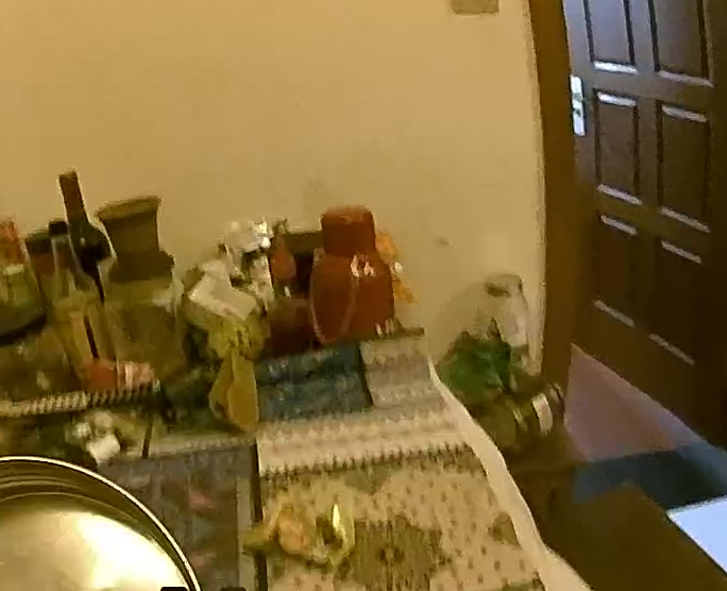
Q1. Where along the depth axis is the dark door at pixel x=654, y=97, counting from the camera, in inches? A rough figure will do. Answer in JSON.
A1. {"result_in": 71}

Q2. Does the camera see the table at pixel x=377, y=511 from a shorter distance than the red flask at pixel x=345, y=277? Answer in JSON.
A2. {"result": true}

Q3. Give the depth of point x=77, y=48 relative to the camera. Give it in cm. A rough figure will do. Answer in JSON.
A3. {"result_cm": 92}

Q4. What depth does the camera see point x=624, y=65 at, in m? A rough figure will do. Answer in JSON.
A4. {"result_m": 1.87}

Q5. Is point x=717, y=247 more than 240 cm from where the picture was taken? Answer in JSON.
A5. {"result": false}

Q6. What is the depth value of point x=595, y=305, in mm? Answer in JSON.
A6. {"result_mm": 2308}

